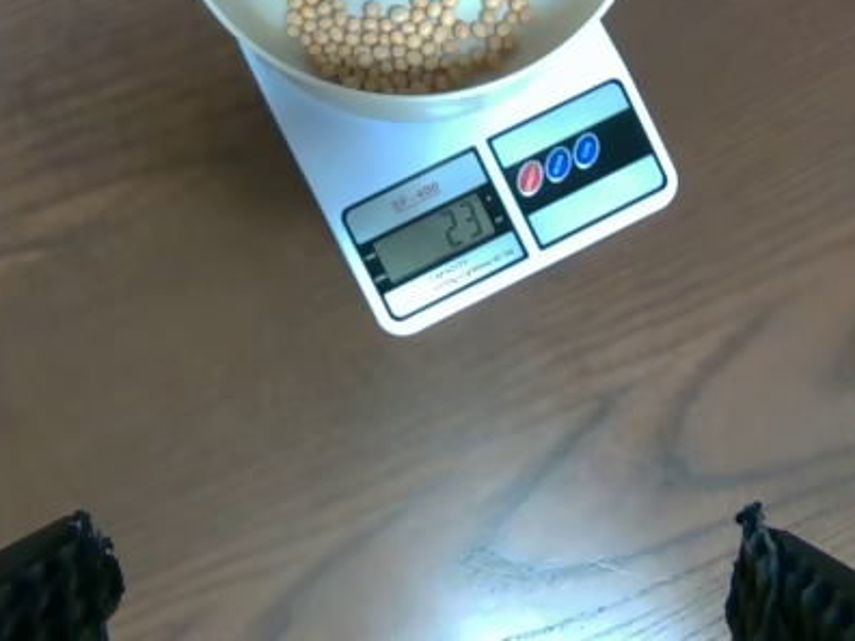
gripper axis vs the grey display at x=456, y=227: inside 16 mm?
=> no
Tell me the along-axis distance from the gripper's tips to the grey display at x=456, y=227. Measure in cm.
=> approx. 23 cm
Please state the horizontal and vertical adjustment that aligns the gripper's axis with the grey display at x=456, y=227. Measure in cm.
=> right: 1 cm, down: 3 cm
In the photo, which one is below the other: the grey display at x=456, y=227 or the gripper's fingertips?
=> the gripper's fingertips
